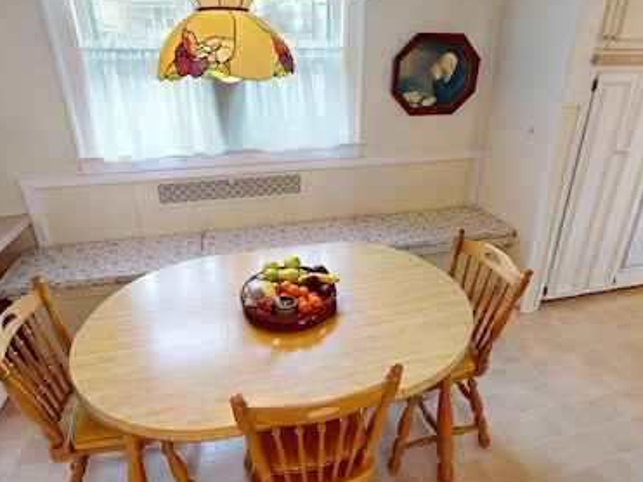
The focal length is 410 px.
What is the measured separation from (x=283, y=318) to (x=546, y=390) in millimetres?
1563

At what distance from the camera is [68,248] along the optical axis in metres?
2.49

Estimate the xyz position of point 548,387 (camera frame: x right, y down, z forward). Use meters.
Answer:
(1.18, 0.75, 2.15)

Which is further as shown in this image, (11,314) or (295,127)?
(295,127)

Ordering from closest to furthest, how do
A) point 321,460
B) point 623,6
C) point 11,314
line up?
1. point 321,460
2. point 11,314
3. point 623,6

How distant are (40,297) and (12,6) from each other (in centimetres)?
154

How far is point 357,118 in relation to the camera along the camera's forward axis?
8.62 ft

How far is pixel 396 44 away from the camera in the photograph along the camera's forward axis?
2481mm

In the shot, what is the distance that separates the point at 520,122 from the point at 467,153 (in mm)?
439

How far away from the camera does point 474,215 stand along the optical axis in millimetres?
2919

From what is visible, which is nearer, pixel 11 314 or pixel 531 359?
pixel 11 314

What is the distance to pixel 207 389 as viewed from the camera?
47.1 inches

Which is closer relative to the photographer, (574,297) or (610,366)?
(610,366)

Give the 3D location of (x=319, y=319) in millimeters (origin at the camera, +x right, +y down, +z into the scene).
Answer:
(-4, 271, 1444)

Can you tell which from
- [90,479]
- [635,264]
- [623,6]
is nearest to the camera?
[90,479]

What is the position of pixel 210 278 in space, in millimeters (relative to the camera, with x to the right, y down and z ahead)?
(-466, 152, 1743)

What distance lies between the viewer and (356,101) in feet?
8.45

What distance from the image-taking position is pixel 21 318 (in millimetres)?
1387

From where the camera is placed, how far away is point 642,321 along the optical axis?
8.65ft

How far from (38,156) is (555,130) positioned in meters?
2.92

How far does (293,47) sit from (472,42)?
117 centimetres

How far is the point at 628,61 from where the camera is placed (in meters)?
2.16

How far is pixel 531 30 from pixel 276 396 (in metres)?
2.46
